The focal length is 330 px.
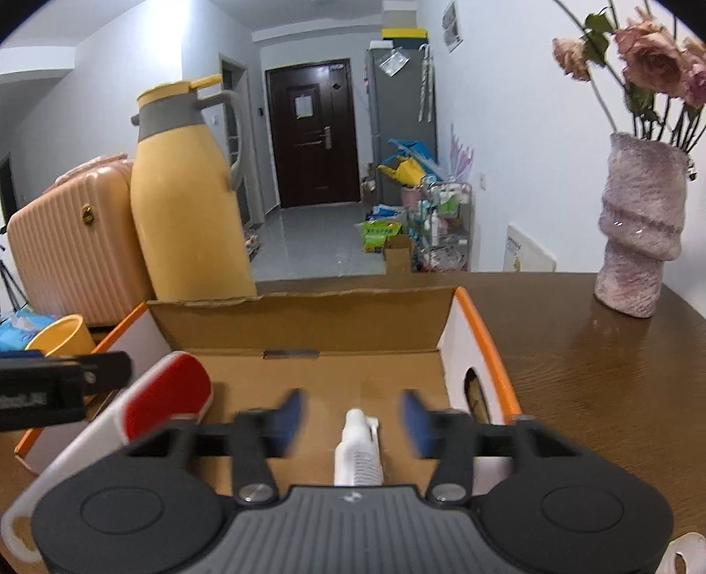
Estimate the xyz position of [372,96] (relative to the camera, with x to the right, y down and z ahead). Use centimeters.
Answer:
(14.5, -182.6, 226.2)

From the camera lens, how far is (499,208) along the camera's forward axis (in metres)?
1.33

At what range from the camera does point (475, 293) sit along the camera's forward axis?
409 mm

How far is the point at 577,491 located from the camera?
4.8 cm

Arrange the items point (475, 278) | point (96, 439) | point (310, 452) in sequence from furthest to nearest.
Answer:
1. point (475, 278)
2. point (310, 452)
3. point (96, 439)

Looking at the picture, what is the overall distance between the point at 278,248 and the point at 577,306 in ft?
9.62

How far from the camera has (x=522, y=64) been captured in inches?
31.72

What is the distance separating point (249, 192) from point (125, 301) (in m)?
3.67

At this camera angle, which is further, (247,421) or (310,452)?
(310,452)

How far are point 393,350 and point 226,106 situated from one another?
138.38 inches

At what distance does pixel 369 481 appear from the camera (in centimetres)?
16.9

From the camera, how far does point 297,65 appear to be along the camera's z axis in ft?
10.95

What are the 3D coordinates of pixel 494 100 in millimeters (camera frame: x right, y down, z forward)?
(633, -990, 1147)

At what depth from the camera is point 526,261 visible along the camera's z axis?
108.3cm

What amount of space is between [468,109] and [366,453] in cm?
194.6

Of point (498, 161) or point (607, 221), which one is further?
point (498, 161)

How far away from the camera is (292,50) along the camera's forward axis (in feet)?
10.53
